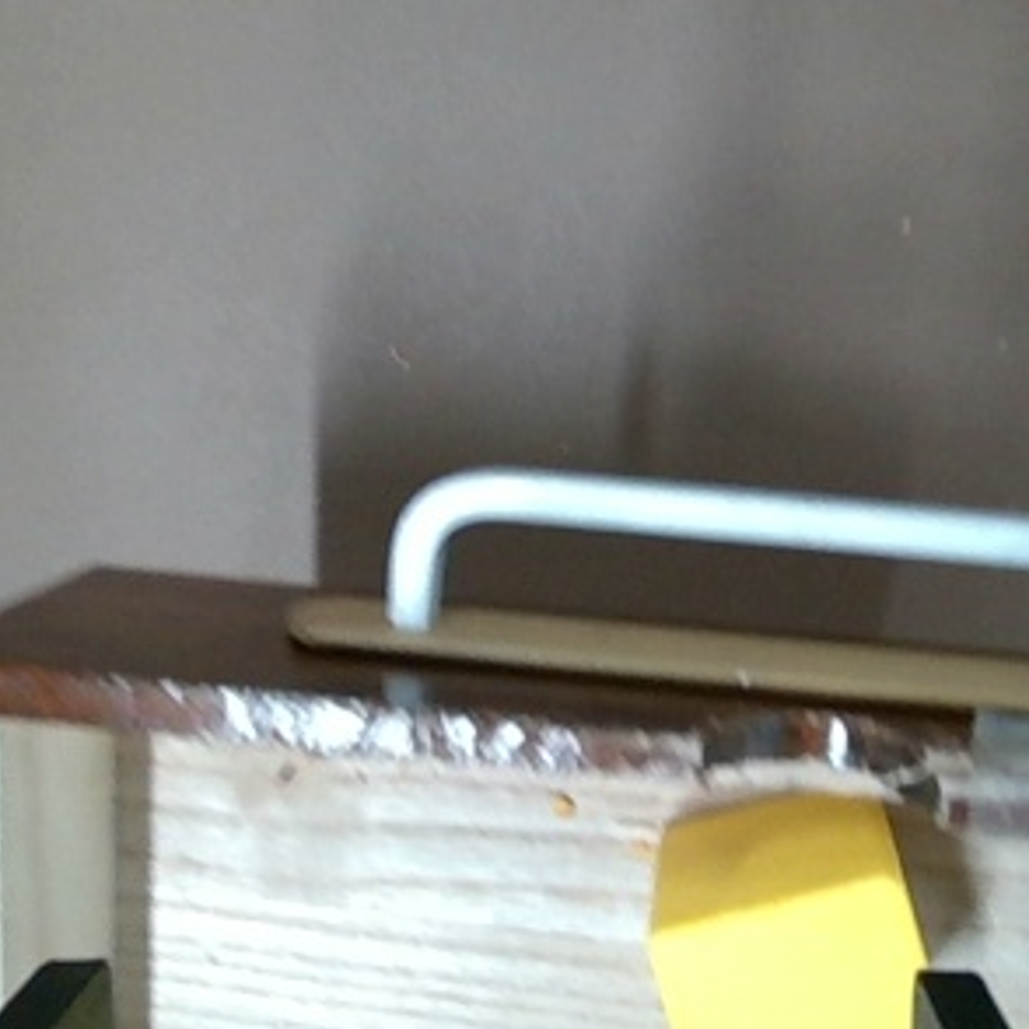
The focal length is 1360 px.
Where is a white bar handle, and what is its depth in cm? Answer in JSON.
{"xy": [484, 495], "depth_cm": 26.0}
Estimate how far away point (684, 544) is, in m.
0.41
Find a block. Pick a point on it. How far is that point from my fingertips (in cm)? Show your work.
Where the fingertips would meet: at (524, 1002), depth ≈ 16.4 cm
Block: at (789, 950), depth ≈ 25.4 cm
Ahead = object depth - fingertip depth = 25.4 - 16.4 = 9.0 cm
Right of the fingertips ≈ 4.4 cm
Down from the fingertips ≈ 2.3 cm
Distance = sqrt(ahead^2 + right^2 + down^2) = sqrt(9.0^2 + 4.4^2 + 2.3^2) = 10.3 cm
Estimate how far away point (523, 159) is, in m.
0.39
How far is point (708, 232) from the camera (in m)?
0.39
